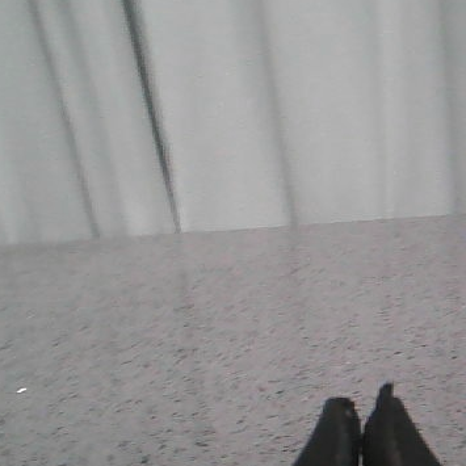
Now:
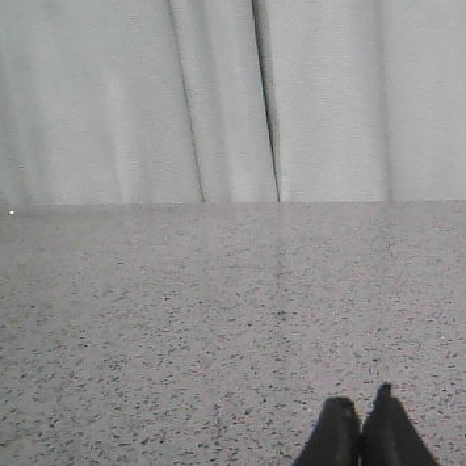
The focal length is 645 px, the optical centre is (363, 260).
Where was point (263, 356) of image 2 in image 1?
[161, 398]
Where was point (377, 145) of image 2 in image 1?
[277, 169]
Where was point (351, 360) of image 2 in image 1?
[254, 394]
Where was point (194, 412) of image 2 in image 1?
[87, 465]
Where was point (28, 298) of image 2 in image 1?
out of view
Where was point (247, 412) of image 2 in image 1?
[144, 460]
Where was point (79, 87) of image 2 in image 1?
out of view
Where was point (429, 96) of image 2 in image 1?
[326, 119]
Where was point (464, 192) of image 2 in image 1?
[366, 212]
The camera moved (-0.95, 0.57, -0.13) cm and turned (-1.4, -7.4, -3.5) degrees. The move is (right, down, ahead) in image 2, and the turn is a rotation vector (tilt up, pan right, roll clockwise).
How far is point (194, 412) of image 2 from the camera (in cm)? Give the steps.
Match in image 1: (87, 465)
Lens distortion: small
Corrected for the turn = (87, 465) rotated by (1.4, 7.4, 3.5) degrees = (172, 425)
Shift in x = 172 - 194 = -22 px
Pixels from centre = 172 - 363 = -191 px
Depth = (focal length * move right - pixels from centre * move ahead) / shift = (645 * (-0.95) - (-191) * (-0.13)) / (-22) = (-612.75 - 24.83) / (-22) = -637.58 / (-22) = 29.0 cm
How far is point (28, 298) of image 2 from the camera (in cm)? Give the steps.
Match in image 1: out of view, so can't triangulate
Depth ≈ 41.7 cm
